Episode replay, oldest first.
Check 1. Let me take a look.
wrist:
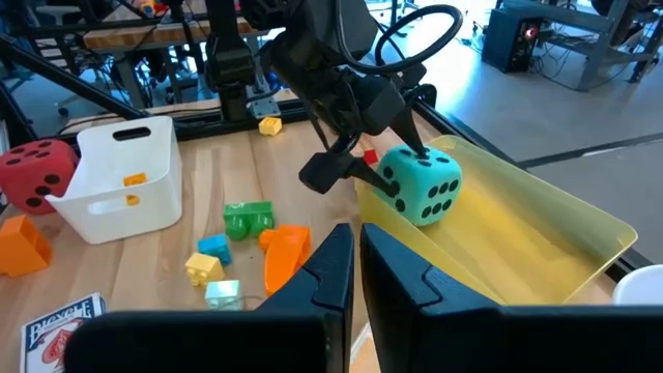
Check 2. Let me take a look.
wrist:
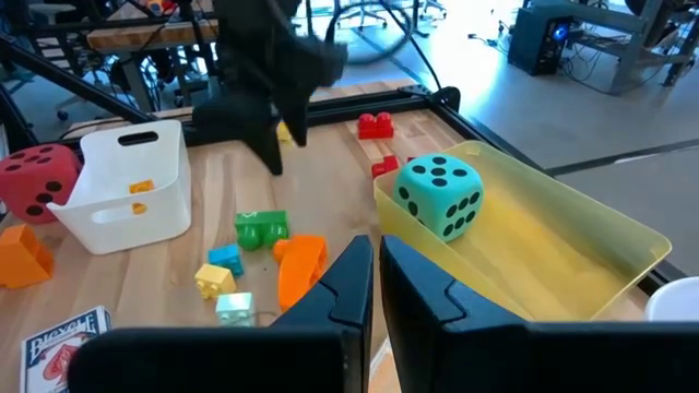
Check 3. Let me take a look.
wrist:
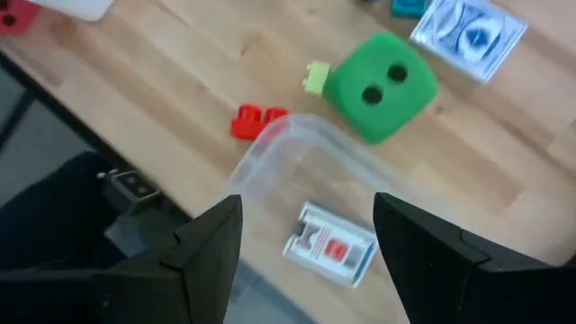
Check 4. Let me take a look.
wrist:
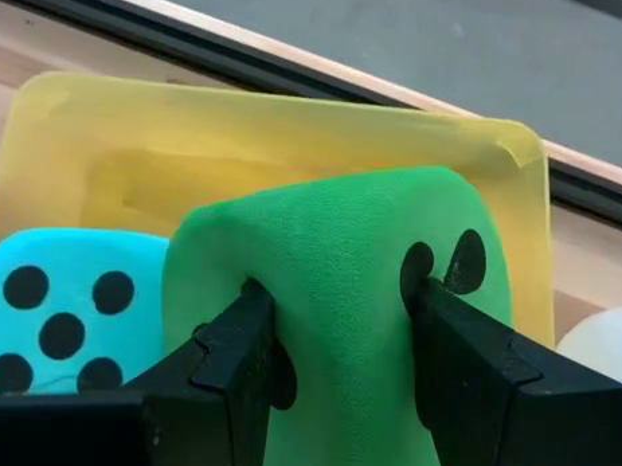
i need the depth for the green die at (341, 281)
8.7 cm
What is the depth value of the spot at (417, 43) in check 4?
124.6 cm
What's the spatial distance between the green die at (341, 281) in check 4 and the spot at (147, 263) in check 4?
11.3 cm
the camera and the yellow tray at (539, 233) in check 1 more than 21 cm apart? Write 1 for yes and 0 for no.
1
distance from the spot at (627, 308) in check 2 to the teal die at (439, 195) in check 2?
21.8 cm
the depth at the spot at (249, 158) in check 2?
60.7 cm
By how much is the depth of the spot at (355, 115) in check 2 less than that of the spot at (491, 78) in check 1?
245.1 cm
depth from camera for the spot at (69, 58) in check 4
27.8 cm
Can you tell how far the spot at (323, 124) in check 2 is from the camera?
69.9 cm
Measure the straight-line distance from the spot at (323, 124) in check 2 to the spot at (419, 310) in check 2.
65.1 cm
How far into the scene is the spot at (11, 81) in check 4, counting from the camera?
27.2 cm
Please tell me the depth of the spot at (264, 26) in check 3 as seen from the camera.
34.1 cm
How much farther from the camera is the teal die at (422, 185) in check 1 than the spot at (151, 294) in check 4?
21.2 cm
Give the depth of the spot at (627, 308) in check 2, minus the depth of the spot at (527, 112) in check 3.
5.1 cm
